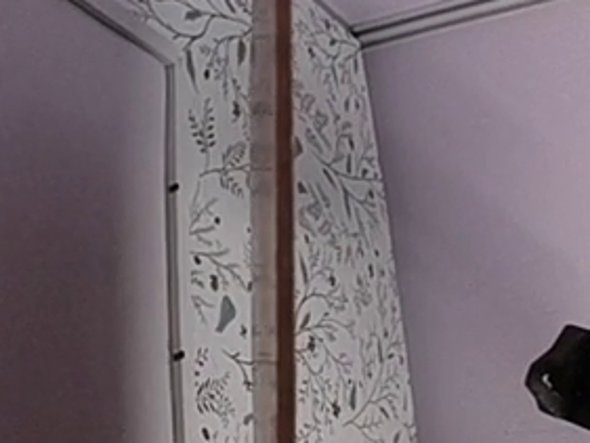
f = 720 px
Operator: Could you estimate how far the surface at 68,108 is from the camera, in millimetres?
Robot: 377 millimetres.
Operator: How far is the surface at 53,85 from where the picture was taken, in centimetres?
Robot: 36.7 centimetres.
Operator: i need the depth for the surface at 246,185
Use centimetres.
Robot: 56.1 centimetres.
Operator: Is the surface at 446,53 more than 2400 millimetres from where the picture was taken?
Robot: No.
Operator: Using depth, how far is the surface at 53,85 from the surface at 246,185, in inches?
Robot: 8.7 inches.
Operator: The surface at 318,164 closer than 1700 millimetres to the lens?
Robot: Yes.
